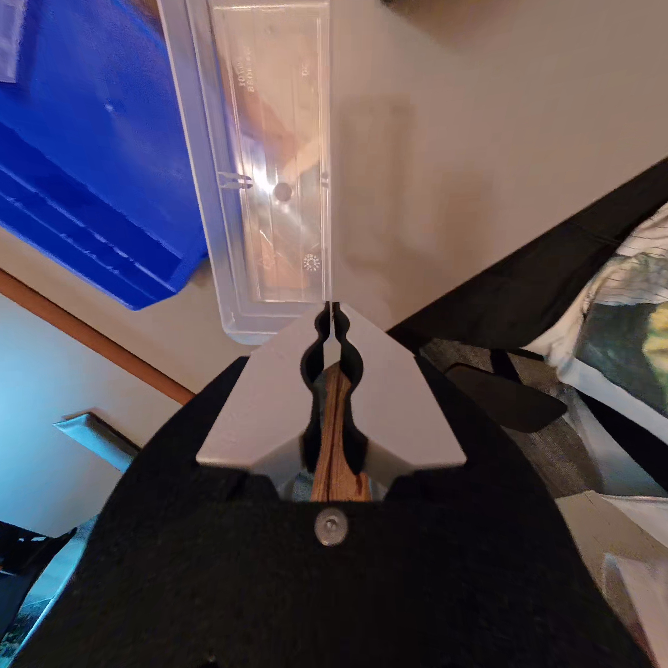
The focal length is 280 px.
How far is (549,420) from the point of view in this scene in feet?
1.751

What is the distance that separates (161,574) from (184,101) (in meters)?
0.160

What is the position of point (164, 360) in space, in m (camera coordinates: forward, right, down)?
(0.477, -0.289, 0.046)

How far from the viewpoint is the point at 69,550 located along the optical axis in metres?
2.751

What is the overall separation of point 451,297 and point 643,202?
0.225 metres

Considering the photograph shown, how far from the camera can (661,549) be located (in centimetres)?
214.1

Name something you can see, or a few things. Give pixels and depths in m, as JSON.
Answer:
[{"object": "pale tabletop", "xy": [470, 144], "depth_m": 0.265}, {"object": "blue bin", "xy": [90, 162], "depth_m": 0.306}]

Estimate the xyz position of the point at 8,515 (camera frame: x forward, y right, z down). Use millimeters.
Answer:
(968, -1123, 626)

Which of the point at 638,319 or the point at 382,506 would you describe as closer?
the point at 382,506

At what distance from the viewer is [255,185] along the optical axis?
6.26 inches

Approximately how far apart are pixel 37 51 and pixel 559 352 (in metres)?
0.732

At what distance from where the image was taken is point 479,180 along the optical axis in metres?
0.280

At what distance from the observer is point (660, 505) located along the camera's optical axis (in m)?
0.444

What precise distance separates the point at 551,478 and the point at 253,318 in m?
2.379

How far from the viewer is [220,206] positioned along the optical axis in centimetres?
14.5

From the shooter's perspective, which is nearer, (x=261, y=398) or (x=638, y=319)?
(x=261, y=398)

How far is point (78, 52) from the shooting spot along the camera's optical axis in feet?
0.829

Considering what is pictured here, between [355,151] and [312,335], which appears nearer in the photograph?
[312,335]
